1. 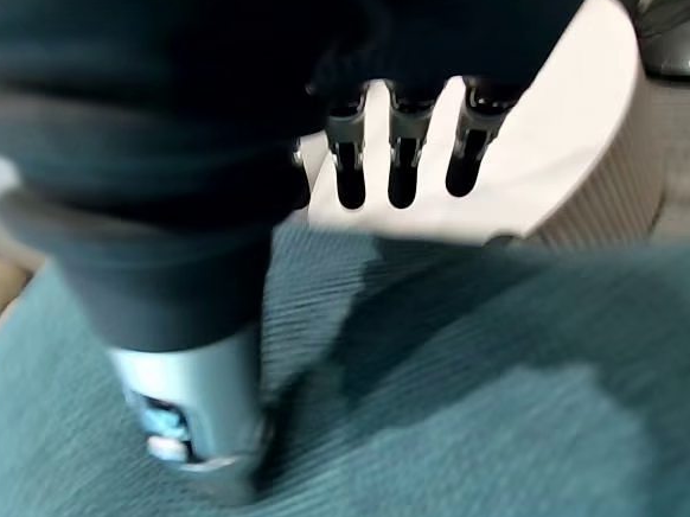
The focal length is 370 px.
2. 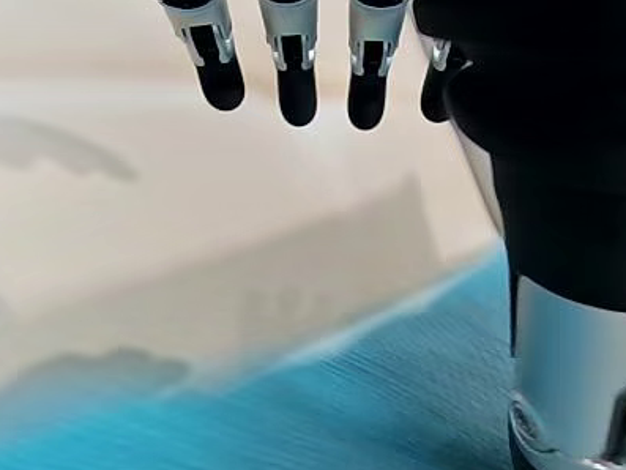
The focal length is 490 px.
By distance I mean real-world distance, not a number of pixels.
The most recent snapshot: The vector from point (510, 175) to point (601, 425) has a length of 1.9 inches.
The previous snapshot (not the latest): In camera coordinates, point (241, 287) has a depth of 2.3 inches.
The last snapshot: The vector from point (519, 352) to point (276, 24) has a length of 4.7 inches.
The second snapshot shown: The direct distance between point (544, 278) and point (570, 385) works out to 0.8 inches.
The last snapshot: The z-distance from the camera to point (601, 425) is 3.2 inches.
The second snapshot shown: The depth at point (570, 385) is 3.1 inches.
